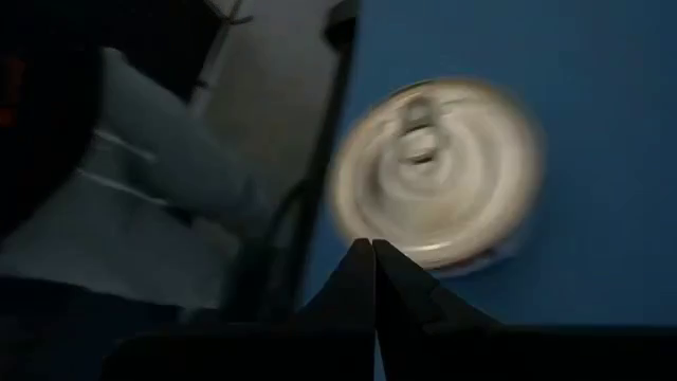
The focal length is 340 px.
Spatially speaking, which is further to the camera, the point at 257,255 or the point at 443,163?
the point at 257,255

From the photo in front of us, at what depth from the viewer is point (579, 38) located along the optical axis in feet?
0.554

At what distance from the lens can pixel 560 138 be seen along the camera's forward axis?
0.156m

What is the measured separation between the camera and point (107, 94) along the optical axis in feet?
1.743

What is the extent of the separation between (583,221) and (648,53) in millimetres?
83

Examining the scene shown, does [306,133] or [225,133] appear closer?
[306,133]

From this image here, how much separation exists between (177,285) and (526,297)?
25.49 inches

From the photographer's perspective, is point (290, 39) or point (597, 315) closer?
point (597, 315)

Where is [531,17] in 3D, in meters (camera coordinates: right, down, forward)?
(0.105, -0.096, 0.187)

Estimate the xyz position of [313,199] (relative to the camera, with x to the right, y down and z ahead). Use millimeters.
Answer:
(-18, 5, 223)

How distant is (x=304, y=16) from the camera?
1.817 metres

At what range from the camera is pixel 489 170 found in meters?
0.122

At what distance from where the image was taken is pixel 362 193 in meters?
0.142

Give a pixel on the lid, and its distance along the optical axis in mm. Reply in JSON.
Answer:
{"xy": [434, 174], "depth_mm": 130}

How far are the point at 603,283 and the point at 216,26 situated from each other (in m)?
2.430

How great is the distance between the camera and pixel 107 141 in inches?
21.59

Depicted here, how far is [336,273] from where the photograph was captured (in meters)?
0.078

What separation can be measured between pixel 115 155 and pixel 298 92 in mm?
1113
